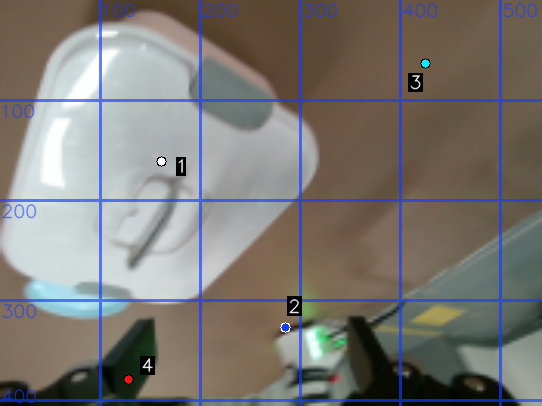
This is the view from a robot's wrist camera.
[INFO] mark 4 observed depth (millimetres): 121
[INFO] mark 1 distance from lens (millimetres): 287
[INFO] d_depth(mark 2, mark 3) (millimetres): 537
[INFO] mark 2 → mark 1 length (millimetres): 791
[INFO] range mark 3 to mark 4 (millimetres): 461
